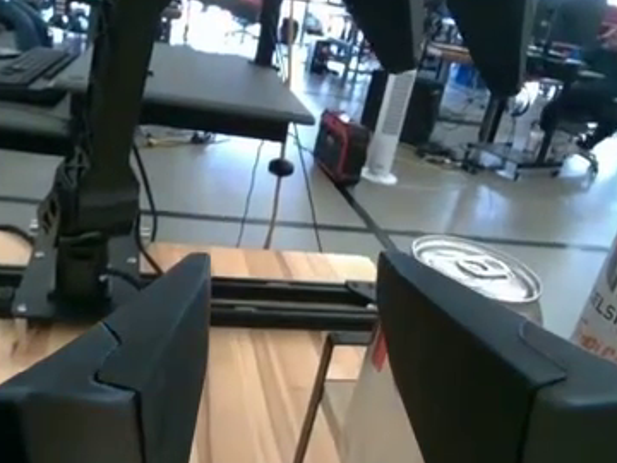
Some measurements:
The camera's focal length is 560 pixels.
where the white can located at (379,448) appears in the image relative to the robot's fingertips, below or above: Below.
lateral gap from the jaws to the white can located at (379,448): Right: 4.9 cm.
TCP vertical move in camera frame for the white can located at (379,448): Down.
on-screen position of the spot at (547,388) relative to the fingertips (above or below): Below.
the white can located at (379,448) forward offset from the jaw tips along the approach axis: 9.6 cm.
